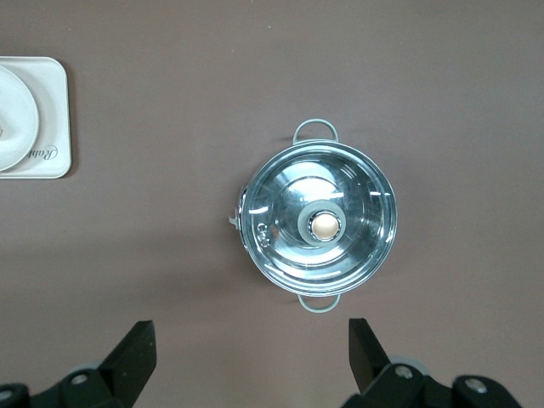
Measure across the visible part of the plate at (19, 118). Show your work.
Actual size ≈ 15.1 cm
Opposite edges: (19, 78), (19, 161)
Size in the image = 161 − 78 = 83 px
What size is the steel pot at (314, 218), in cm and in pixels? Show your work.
Actual size ≈ 24.5 cm
Opposite edges: (265, 276), (372, 161)
Size in the image = √((372 − 265)² + (276 − 161)²) = 157 px
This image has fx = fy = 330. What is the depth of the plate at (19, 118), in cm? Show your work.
Distance = focal length × actual size ÷ size in the image = 330 × 15.1 ÷ 83 = 60.0 cm
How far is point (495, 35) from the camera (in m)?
0.611
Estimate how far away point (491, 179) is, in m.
0.636
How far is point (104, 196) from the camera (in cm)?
62.6
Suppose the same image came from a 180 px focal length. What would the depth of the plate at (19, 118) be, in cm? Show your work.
Distance = focal length × actual size ÷ size in the image = 180 × 15.1 ÷ 83 = 32.7 cm
